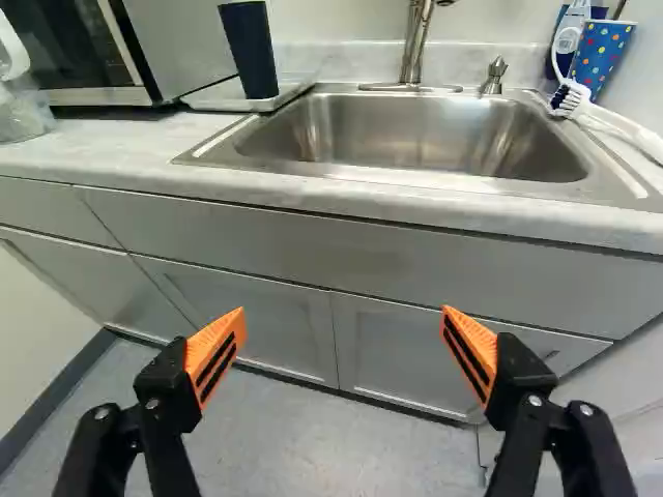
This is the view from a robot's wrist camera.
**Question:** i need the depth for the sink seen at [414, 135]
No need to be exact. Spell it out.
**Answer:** sixty-five centimetres

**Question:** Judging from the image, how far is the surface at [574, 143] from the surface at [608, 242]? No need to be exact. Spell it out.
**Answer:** twenty-one centimetres

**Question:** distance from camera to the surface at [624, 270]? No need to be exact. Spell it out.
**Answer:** twenty-eight centimetres

